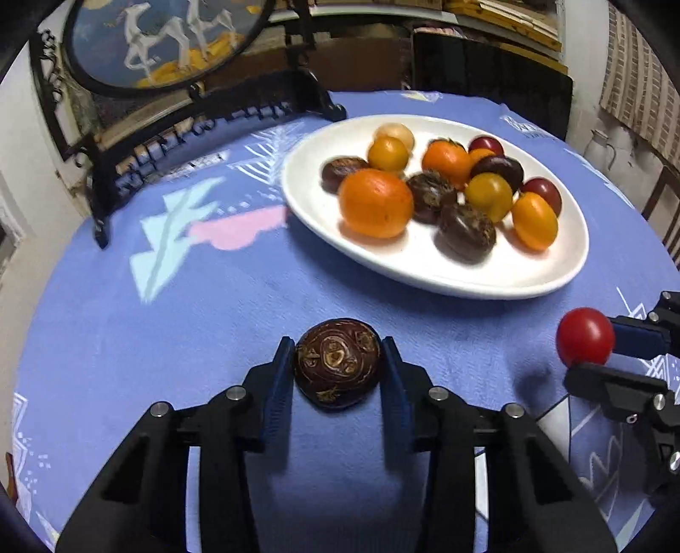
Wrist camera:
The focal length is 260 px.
1. I'd like the distance from the camera to point x=389, y=214.
approximately 13.9 centimetres
2. depth from camera for point x=211, y=118
approximately 28.6 centimetres
3. Guess how far point x=361, y=436 is from the lens.
approximately 10.3 centimetres
4. If you stretched a string from point x=417, y=239 straight to point x=389, y=214, how long would it be?
approximately 3.5 centimetres
5. For this image, determine the depth of point x=528, y=112.
approximately 79.6 centimetres
6. Which is at less depth: point x=544, y=292 or point x=344, y=90?
point x=544, y=292
7. What's the camera's distance to point x=417, y=239?
approximately 16.3 centimetres
8. What's the straight distance from point x=361, y=436 over to point x=544, y=292?
approximately 11.1 centimetres
